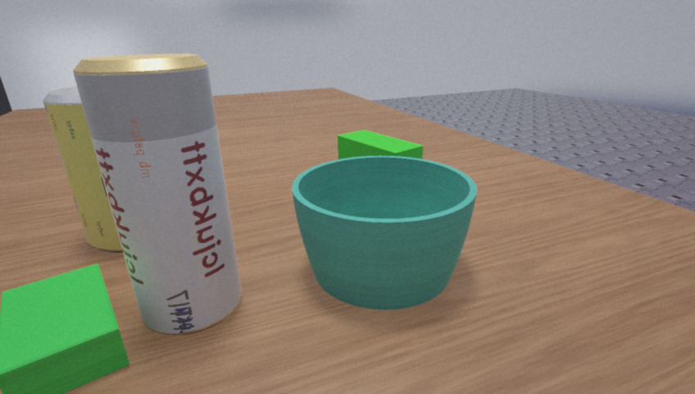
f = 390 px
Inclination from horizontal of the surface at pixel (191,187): 90°
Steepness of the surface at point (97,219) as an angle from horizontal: 90°
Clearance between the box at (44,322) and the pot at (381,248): 0.10 metres
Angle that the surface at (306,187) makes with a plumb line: 4°
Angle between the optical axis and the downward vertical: 67°
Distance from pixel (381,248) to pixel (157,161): 0.11 metres
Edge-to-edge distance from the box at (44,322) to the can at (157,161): 0.01 metres
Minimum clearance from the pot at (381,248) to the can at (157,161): 0.04 metres
